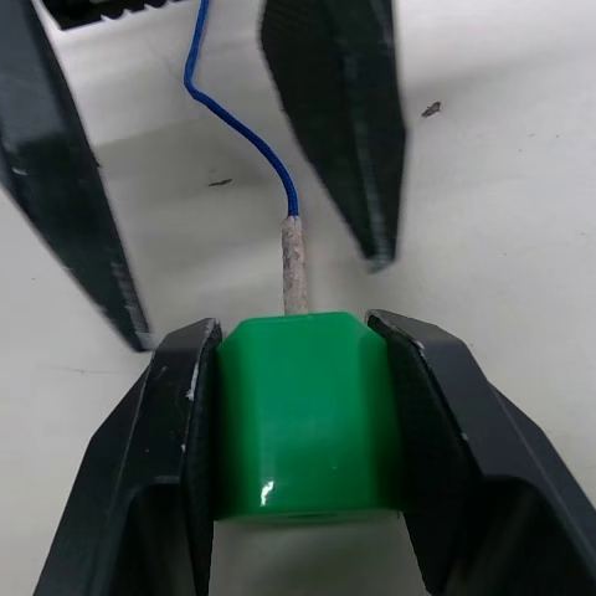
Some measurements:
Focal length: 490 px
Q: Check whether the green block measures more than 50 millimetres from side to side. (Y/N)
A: N
